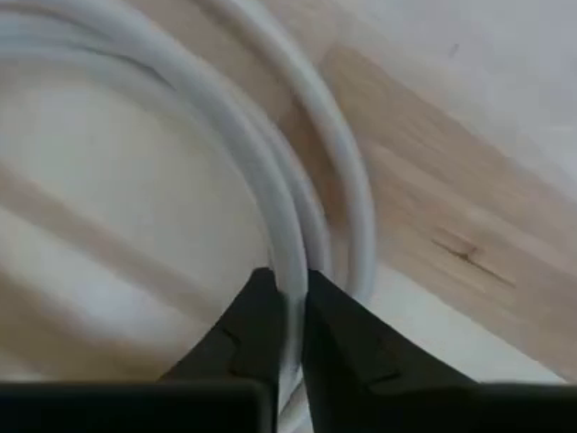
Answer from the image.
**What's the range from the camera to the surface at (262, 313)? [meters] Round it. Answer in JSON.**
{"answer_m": 0.08}

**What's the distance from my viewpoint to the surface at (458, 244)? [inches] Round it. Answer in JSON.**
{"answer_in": 5}

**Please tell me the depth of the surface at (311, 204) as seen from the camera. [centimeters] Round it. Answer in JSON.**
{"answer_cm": 11}

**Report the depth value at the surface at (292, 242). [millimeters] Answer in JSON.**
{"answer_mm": 104}

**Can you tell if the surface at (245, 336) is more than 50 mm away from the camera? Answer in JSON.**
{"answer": true}

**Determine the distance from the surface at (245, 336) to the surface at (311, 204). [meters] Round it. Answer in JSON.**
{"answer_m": 0.05}

